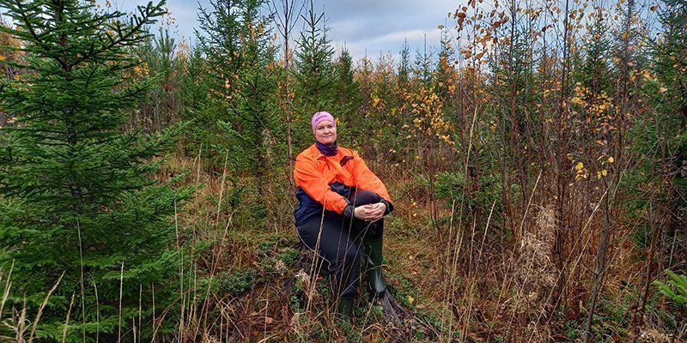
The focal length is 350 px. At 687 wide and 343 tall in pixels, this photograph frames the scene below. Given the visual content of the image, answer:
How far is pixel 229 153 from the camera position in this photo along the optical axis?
4168 millimetres

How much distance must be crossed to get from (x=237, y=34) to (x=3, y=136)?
14.4ft

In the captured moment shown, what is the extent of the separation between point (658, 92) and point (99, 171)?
4.55 metres

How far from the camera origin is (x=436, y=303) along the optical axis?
2.99 meters

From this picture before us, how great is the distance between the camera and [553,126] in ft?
10.3

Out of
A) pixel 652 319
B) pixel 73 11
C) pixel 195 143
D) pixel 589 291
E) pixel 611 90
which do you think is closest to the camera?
pixel 73 11

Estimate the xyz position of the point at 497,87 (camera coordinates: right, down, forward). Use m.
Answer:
(1.51, -0.82, 3.39)

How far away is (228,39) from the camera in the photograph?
5.82m

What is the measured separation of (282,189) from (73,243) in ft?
7.51

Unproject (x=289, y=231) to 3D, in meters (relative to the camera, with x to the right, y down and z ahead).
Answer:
(-0.62, 0.68, 3.96)

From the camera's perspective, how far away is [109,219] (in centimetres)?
203

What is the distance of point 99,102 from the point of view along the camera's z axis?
1977mm

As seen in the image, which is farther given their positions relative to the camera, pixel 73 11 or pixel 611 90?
pixel 611 90

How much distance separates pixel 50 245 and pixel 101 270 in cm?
30

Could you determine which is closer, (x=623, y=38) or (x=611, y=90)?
(x=623, y=38)

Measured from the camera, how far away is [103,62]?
2027mm

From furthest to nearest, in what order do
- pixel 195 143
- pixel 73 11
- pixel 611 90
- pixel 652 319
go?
pixel 195 143
pixel 611 90
pixel 652 319
pixel 73 11

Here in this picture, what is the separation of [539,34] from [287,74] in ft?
7.25

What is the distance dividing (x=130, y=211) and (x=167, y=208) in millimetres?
208

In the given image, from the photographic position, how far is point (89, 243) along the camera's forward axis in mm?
2076

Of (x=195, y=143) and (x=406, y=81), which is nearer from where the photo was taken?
(x=195, y=143)

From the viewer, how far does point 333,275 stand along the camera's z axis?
99.8 inches

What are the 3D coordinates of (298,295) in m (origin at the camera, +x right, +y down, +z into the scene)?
(-0.37, 1.03, 2.86)
